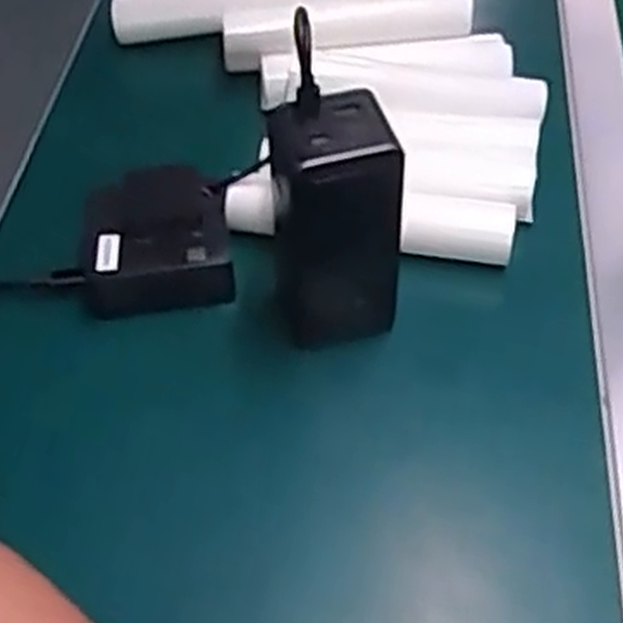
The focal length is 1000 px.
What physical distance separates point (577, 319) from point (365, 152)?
18.6 centimetres

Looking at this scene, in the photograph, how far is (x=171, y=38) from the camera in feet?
2.27

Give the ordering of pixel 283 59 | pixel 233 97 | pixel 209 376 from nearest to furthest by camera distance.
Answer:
1. pixel 209 376
2. pixel 283 59
3. pixel 233 97

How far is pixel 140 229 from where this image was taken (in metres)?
0.54

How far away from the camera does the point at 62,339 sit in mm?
547

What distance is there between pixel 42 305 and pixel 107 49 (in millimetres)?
234

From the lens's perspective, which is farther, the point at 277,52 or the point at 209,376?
the point at 277,52

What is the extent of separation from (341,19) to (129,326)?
0.872 ft

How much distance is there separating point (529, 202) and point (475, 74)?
0.348ft

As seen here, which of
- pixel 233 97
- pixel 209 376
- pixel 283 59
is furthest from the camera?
pixel 233 97

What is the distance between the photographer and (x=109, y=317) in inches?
21.85

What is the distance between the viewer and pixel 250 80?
26.90 inches

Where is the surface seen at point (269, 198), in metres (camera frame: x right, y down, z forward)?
(-0.024, -0.065, 0.566)

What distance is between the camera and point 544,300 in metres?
0.57

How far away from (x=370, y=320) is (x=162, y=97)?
0.921 feet

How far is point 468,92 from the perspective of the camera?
0.62 m

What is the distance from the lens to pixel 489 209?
1.838 feet

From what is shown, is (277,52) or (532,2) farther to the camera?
(532,2)

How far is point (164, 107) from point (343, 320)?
27.3 centimetres

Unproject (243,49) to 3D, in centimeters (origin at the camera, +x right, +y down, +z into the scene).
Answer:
(-4.4, -17.1, 64.2)

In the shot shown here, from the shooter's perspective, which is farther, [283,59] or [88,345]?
[283,59]

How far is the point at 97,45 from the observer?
0.70 m

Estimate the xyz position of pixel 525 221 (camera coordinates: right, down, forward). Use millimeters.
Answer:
(126, -53, 579)
